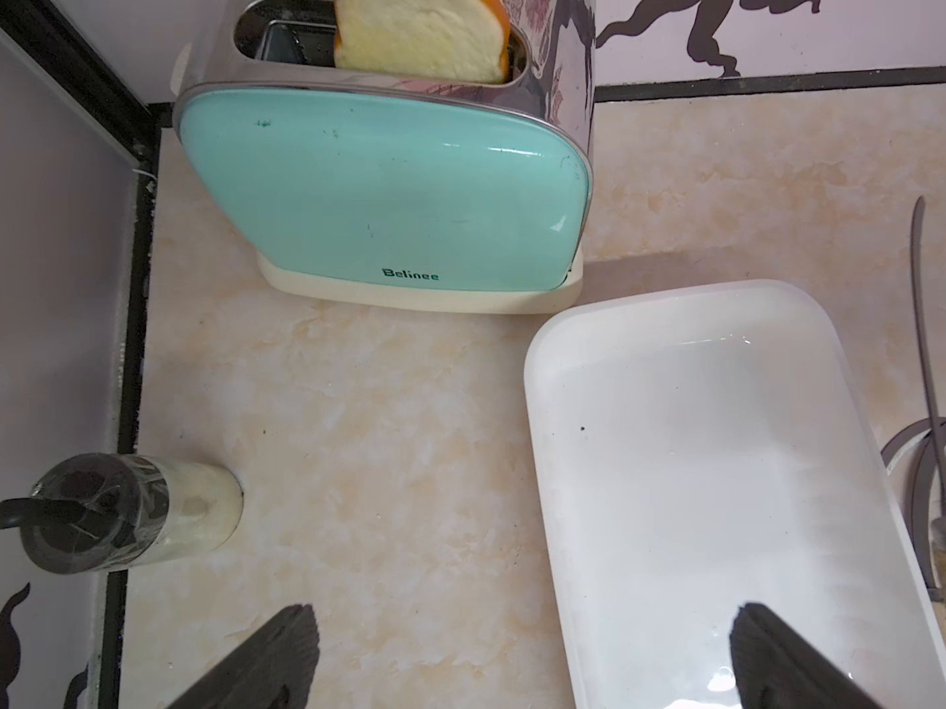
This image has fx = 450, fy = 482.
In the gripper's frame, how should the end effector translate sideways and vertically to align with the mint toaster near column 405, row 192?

Left by 6.5 cm; up by 6.3 cm.

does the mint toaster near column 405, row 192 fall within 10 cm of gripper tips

No.

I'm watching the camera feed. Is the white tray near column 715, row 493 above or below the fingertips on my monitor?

Above.

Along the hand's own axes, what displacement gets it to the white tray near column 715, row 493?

Right by 16.7 cm; down by 16.2 cm; forward by 23.4 cm.

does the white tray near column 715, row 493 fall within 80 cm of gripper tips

Yes.

